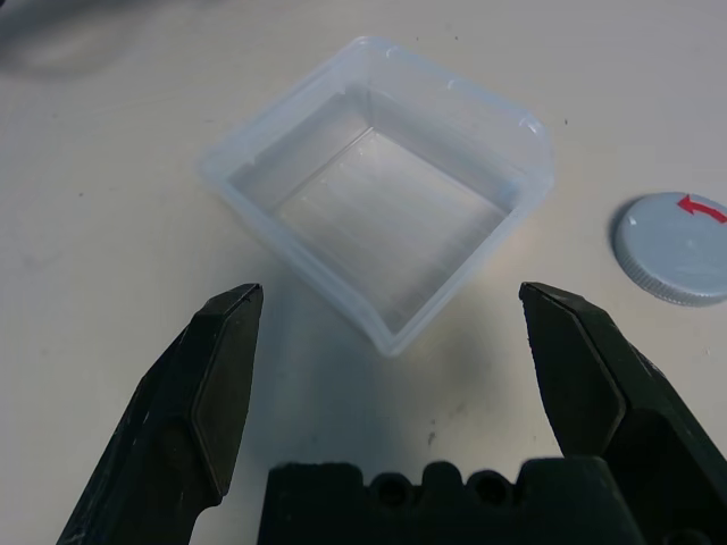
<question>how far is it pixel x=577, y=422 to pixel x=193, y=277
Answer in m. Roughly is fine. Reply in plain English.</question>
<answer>The vector from pixel x=577, y=422 to pixel x=193, y=277 has a length of 0.17 metres.</answer>
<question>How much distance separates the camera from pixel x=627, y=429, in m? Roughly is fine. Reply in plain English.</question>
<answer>From where the picture was taken, pixel x=627, y=429 is about 0.08 metres away.</answer>
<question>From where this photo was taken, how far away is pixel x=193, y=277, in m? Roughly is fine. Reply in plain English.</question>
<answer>From where the picture was taken, pixel x=193, y=277 is about 0.21 metres away.</answer>
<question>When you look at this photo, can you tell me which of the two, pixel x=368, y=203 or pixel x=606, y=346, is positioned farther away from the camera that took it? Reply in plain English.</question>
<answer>As for pixel x=368, y=203 and pixel x=606, y=346, the farther away is pixel x=368, y=203.</answer>
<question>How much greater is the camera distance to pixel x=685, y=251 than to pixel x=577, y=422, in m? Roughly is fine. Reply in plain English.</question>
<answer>Seen from the camera, pixel x=685, y=251 lies further off than pixel x=577, y=422 by about 0.09 metres.</answer>
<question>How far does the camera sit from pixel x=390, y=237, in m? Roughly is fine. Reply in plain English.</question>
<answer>Along the camera's viewing axis, pixel x=390, y=237 is 0.20 metres out.</answer>
